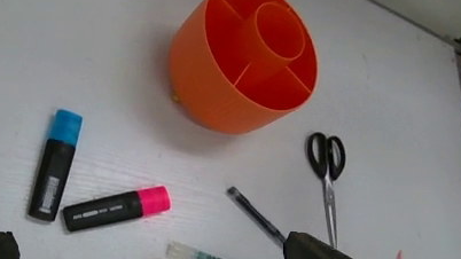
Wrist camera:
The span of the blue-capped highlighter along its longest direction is 4.1 inches.
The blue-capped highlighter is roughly 1.0 inches across.
